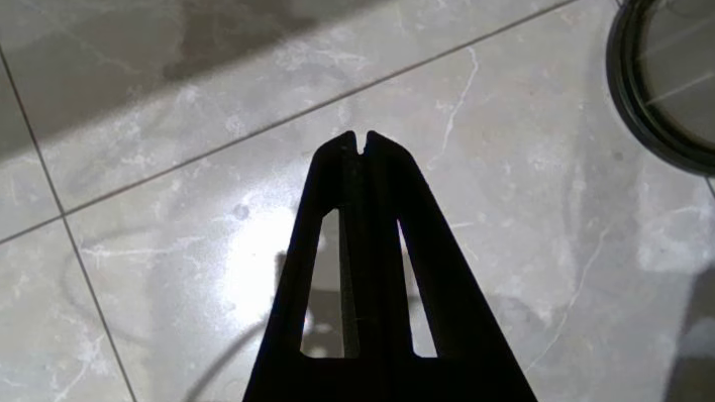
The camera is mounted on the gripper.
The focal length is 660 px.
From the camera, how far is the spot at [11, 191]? around 63.1 centimeters
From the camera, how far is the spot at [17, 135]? around 63.7 centimeters
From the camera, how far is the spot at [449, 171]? around 66.8 centimeters
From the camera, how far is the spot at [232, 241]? around 64.4 centimeters
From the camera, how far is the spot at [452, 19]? around 68.5 centimeters
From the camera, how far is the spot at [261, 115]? around 66.0 centimeters
